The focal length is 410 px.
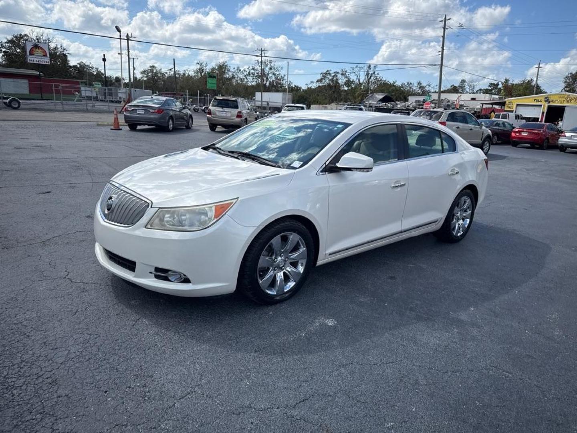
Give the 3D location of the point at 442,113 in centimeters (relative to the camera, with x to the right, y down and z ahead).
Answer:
(640, -428, 1708)

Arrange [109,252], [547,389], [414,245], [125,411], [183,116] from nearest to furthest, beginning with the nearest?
1. [125,411]
2. [547,389]
3. [109,252]
4. [414,245]
5. [183,116]

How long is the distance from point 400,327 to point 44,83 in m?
57.3

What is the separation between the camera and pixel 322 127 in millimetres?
4234

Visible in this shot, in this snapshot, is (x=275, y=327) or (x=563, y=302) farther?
(x=563, y=302)

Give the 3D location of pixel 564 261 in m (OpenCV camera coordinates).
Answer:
(3.48, 0.57, 5.20)

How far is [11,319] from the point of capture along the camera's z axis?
3.07 meters

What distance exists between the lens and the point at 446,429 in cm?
233

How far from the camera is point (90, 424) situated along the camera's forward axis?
7.22 feet

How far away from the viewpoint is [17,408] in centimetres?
227

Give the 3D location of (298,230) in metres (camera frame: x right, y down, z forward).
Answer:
(0.09, 0.12, 3.50)

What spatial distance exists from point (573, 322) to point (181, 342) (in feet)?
11.1

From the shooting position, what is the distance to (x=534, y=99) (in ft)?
152

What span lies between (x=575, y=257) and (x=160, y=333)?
523 centimetres

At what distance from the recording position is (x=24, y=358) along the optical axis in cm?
267

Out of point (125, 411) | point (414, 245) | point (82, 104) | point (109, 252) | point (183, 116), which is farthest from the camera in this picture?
point (82, 104)

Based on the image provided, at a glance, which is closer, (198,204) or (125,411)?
(125,411)

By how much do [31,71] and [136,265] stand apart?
204 ft

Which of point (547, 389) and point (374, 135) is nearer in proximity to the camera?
point (547, 389)

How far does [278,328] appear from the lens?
10.6ft

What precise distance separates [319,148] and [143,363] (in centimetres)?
235

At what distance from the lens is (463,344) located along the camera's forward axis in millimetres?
3168

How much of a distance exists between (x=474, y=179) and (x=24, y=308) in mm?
5175
